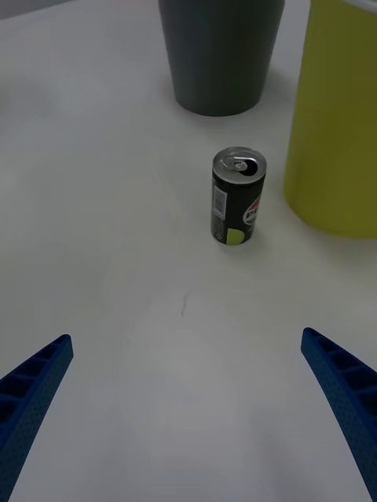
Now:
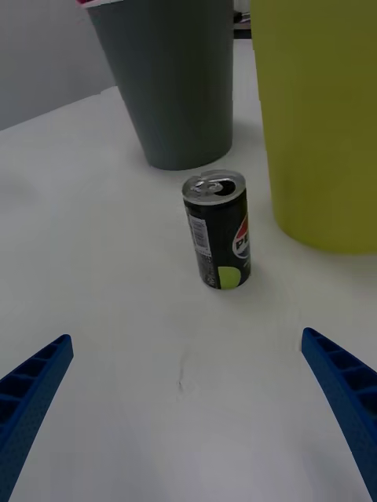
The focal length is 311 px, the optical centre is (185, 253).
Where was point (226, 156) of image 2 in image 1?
[252, 109]
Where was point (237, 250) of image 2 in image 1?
[246, 219]
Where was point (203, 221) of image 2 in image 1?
[225, 193]
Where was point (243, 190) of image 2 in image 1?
[264, 174]
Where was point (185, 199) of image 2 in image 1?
[214, 172]
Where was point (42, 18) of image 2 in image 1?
out of view
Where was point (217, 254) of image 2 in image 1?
[230, 219]
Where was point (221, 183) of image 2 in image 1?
[246, 161]
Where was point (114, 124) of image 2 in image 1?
[143, 39]
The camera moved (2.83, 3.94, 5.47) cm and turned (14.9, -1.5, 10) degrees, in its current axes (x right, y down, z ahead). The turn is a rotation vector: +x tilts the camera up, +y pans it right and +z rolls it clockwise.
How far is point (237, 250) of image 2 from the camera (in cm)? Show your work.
In image 1: (246, 219)
Lens distortion: small
Without the rotation = (246, 219) rotated by (-14.9, 1.5, -10) degrees = (255, 289)
Shift in y = 289 − 250 = 39 px
Pixels from centre = 289 − 253 = 36 px
Depth = (focal length × move down − pixels from centre × move ahead) ÷ shift = (311 × 3.94 − 36 × 5.47) ÷ 39 = (1225.34 − 196.92) ÷ 39 = 1028.42 ÷ 39 = 26.4 cm
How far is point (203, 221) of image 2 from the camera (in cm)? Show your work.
In image 1: (225, 193)
Lens distortion: small
Without the rotation = (225, 193) rotated by (-14.9, 1.5, -10) degrees = (229, 268)
Shift in y = 268 − 221 = 47 px
Pixels from centre = 268 − 253 = 15 px
Depth = (focal length × move down − pixels from centre × move ahead) ÷ shift = (311 × 3.94 − 15 × 5.47) ÷ 47 = (1225.34 − 82.05) ÷ 47 = 1143.29 ÷ 47 = 24.3 cm
